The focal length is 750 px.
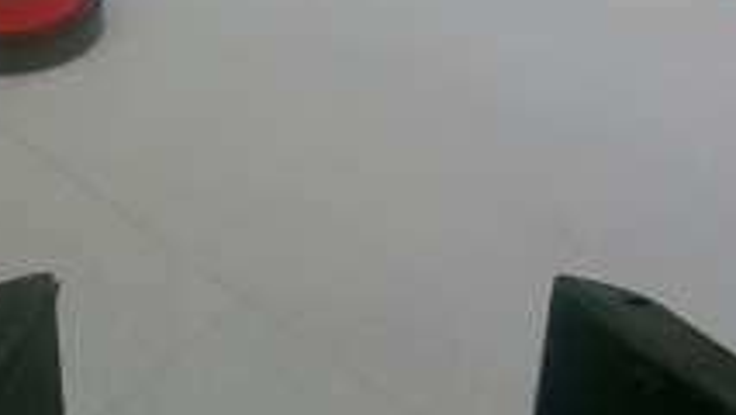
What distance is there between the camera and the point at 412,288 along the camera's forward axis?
20.6 centimetres

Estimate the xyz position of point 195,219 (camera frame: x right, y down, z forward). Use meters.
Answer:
(-0.050, 0.003, 0.213)

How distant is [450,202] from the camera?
23.5 cm

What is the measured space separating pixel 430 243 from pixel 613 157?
80 mm

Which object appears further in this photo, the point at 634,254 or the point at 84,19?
the point at 84,19

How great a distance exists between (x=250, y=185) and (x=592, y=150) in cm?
11.5

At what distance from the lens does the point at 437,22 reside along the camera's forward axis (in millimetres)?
320

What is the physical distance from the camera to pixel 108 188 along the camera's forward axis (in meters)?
0.218

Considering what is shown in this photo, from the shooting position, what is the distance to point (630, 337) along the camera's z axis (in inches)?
3.42

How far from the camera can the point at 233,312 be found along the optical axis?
0.189m

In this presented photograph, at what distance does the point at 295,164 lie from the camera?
238mm

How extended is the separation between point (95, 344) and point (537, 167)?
5.91 inches

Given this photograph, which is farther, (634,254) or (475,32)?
(475,32)

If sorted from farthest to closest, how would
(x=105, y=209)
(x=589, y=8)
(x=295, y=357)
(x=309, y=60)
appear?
1. (x=589, y=8)
2. (x=309, y=60)
3. (x=105, y=209)
4. (x=295, y=357)

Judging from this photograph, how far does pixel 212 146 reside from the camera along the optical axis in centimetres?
24.0

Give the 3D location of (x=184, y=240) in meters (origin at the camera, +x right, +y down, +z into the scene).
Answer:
(-0.051, 0.009, 0.206)

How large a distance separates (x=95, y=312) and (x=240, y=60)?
0.129 meters

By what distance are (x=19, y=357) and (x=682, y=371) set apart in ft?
0.225

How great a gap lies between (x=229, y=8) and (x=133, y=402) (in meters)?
0.192

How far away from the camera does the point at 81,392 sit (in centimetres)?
16.4

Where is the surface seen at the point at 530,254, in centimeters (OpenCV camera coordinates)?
(4.4, 1.4, 22.3)

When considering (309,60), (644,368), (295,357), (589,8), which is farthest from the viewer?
(589,8)
